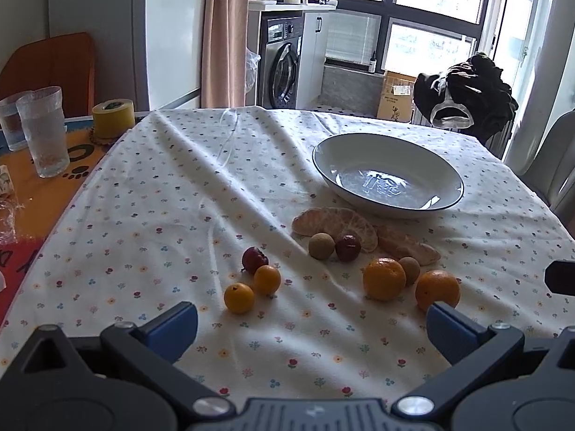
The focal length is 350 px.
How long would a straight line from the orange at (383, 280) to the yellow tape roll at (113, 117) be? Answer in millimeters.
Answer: about 522 millimeters
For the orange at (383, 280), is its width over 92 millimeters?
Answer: no
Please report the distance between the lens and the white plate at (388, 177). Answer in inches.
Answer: about 19.5 inches
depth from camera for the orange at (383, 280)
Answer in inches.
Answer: about 11.8 inches
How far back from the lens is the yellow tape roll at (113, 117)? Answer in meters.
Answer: about 0.517 meters
